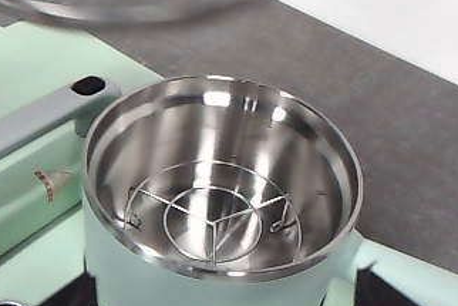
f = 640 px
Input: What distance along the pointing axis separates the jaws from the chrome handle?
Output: 24.2 cm.
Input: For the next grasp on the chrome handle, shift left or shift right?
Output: Left.
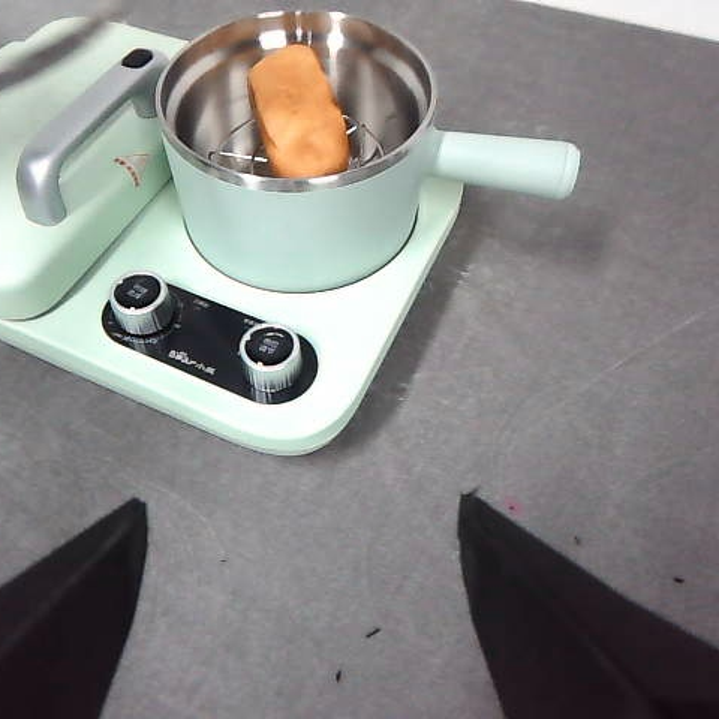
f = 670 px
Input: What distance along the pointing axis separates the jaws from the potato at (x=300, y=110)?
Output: 29.5 cm.
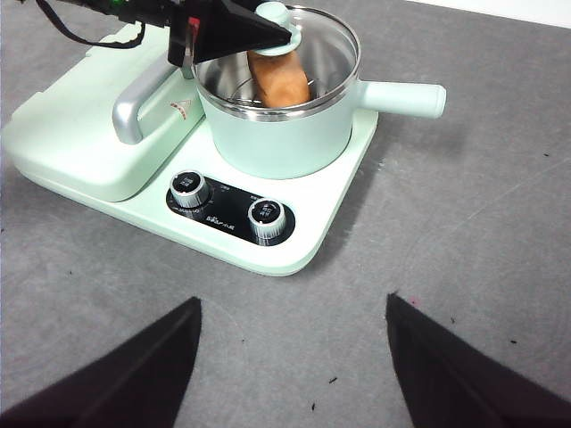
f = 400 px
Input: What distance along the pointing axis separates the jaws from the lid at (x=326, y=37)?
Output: 34.1 cm.
